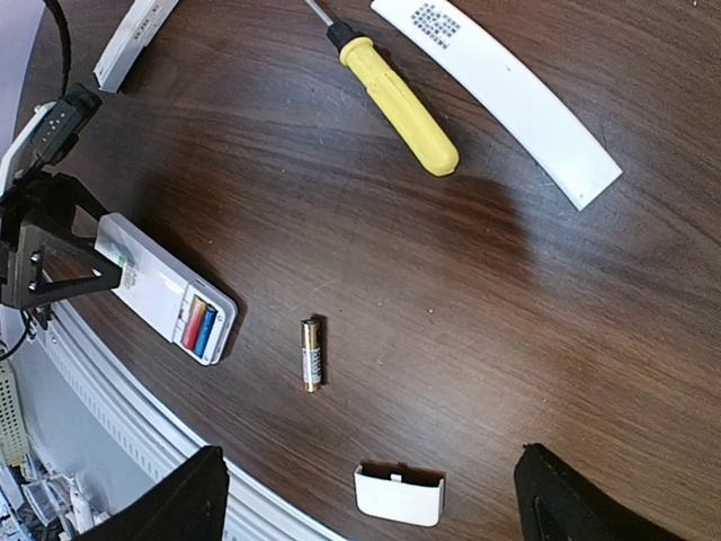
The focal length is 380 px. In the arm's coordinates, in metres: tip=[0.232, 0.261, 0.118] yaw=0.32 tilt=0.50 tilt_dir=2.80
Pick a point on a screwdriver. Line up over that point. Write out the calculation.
Screwdriver: at (391, 95)
Going straight down, the gripper lands at: (453, 350)
Gap right in the image ≈ -0.023 m
Gap up in the image ≈ 0.125 m
Image right, in the arm's axes = (cos(yaw), sin(yaw)) = (cos(0.32), sin(0.32)) = (0.949, 0.315)
Image up, in the arm's axes = (-sin(yaw), cos(yaw)) = (-0.315, 0.949)
Move = gap right × image right + gap up × image up = -0.023 × (0.949, 0.315) + 0.125 × (-0.315, 0.949) = (-0.061, 0.111) m
Goal = tip + move = (0.232, 0.261) + (-0.061, 0.111) = (0.171, 0.372) m
Distance to move = √((-0.061)² + 0.111²) = 0.127 m
Lined up already (within 0.02 m)? 0.127 ≥ 0.02, so no
